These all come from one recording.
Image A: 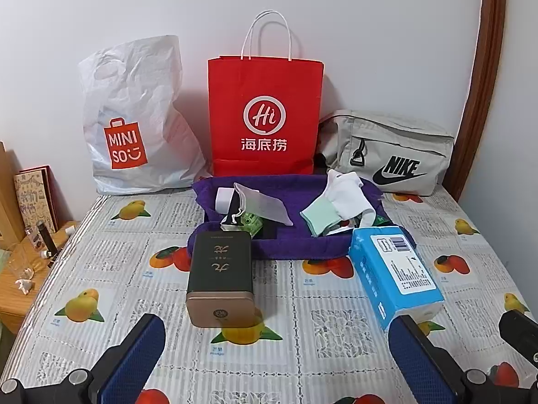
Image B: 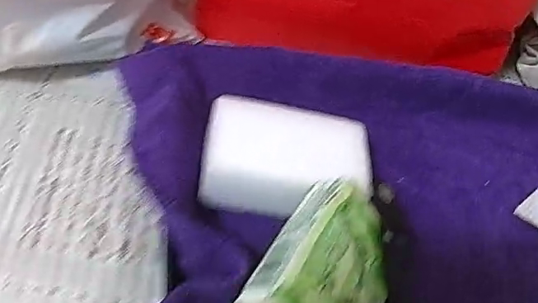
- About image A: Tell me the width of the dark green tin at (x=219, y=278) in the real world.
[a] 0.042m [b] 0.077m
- [b] 0.077m
